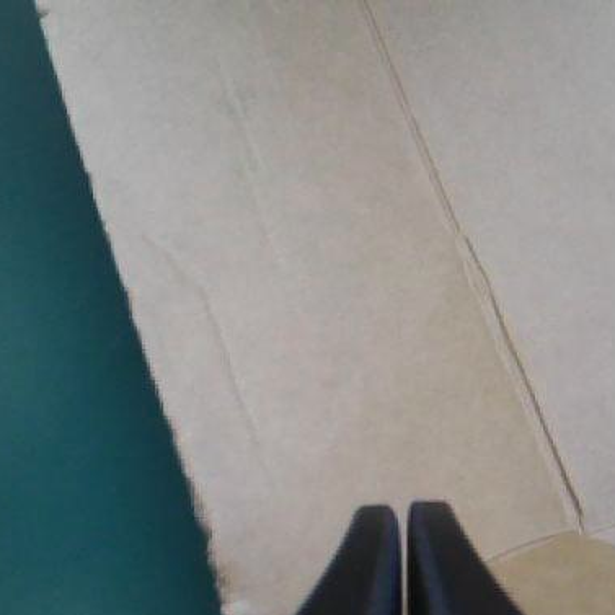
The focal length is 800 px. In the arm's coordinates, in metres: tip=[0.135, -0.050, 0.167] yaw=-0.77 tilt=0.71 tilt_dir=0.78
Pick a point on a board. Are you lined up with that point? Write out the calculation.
Board: pixel (372, 245)
Going straight down, the gripper lands at: (401, 595)
Gap right in the image ≈ -0.005 m
Gap up in the image ≈ 0.090 m
Image right, in the arm's axes = (cos(yaw), sin(yaw)) = (cos(-0.77), sin(-0.77)) = (0.718, -0.696)
Image up, in the arm's axes = (-sin(yaw), cos(yaw)) = (0.696, 0.718)
Move = gap right × image right + gap up × image up = -0.005 × (0.718, -0.696) + 0.090 × (0.696, 0.718) = (0.059, 0.068) m
Goal = tip + move = (0.135, -0.050) + (0.059, 0.068) = (0.194, 0.018) m
Length of the move = √(0.059² + 0.068²) = 0.090 m
Lined up (within 0.02 m)? 0.090 ≥ 0.02, so no
